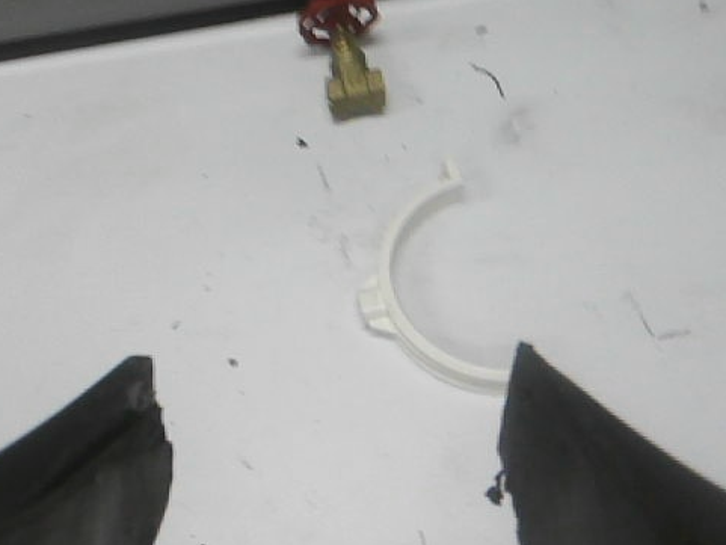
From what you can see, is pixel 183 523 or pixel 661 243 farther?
pixel 661 243

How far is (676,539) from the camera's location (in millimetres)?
73

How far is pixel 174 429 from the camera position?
1.167 feet

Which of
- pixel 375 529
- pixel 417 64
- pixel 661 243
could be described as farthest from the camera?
pixel 417 64

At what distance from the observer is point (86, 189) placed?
42.4cm

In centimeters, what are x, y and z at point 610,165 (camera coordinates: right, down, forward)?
(14.1, -6.1, 42.5)

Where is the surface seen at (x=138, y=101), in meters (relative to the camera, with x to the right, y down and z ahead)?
(-0.141, -0.107, 0.456)

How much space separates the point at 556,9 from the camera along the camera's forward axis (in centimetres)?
48.7

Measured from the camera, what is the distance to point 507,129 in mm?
440

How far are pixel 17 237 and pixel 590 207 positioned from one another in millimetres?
318

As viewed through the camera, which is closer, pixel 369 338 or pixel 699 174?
pixel 369 338

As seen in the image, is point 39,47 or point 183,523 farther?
point 39,47

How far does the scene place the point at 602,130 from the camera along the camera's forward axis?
0.437 metres

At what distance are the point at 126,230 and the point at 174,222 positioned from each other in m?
0.027

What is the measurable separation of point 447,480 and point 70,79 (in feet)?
1.108

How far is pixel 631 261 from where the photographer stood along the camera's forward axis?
0.395 m

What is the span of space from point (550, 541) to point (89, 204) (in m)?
0.373

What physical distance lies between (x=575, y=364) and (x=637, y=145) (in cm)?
14.4

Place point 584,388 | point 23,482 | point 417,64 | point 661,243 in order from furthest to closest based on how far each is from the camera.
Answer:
point 417,64 → point 661,243 → point 584,388 → point 23,482

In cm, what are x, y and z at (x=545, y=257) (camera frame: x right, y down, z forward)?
(9.7, -0.8, 39.7)

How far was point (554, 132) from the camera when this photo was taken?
0.438m

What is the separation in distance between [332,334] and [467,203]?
0.109 metres

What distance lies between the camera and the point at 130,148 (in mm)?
438
